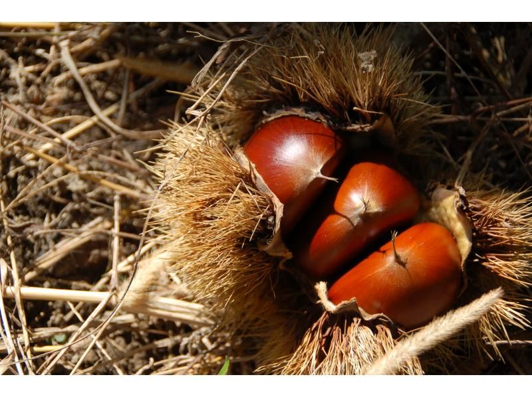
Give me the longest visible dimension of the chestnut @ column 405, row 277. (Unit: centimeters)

3 cm

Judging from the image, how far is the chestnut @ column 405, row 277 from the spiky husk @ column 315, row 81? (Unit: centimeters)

5 cm

